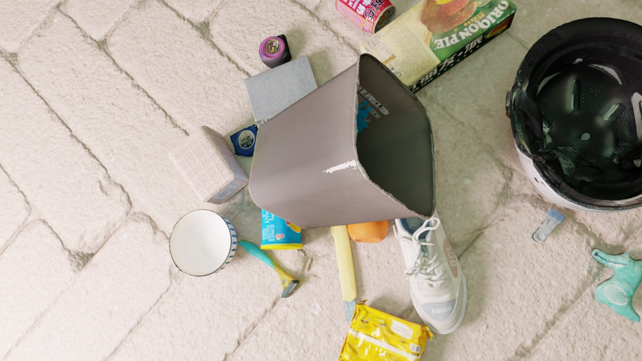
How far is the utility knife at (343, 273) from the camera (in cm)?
77.6
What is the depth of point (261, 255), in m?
0.79
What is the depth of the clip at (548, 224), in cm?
71.4
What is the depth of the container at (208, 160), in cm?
83.0
